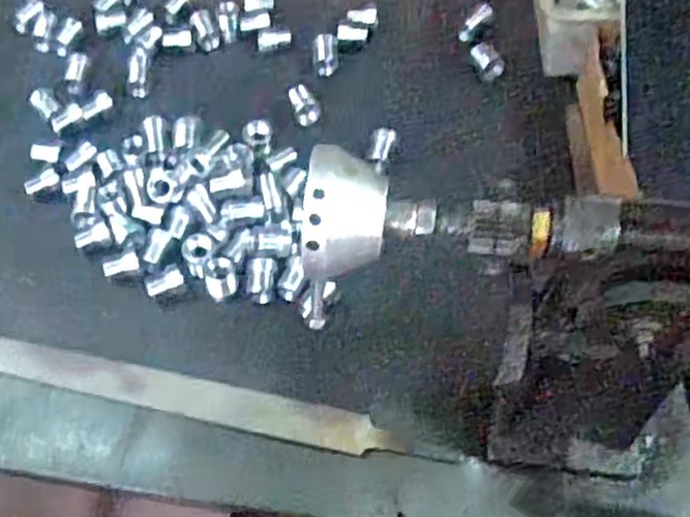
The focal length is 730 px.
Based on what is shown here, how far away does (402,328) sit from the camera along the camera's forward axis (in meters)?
0.428

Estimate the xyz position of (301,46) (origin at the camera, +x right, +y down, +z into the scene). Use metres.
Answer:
(-0.035, -0.163, 0.587)

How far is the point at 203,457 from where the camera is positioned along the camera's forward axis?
411 mm

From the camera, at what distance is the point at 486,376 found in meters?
0.418

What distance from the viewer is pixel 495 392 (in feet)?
1.368

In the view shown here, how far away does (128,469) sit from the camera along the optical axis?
1.337 ft

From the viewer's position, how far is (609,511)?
0.400 m

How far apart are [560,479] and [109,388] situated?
265 mm

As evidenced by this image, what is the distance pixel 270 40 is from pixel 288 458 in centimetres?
33.2

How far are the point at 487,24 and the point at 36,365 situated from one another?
41.3cm

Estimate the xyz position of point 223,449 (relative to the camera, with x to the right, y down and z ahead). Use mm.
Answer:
(-70, 111, 412)

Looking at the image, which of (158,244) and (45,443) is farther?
(158,244)

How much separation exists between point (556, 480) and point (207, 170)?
0.930ft

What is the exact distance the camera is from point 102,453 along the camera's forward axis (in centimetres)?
40.9

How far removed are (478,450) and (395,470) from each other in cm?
4.8

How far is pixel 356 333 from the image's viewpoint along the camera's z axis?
0.434 meters

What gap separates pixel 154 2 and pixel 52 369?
1.059 feet

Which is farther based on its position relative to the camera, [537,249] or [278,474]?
[278,474]

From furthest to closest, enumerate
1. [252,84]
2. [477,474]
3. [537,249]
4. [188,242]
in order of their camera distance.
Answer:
[252,84] > [188,242] > [477,474] > [537,249]

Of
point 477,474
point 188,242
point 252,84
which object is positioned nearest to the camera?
point 477,474

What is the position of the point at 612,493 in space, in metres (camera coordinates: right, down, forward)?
(0.147, 0.130, 0.402)

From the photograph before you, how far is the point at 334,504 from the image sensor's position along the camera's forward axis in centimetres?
39.6

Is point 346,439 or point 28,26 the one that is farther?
point 28,26
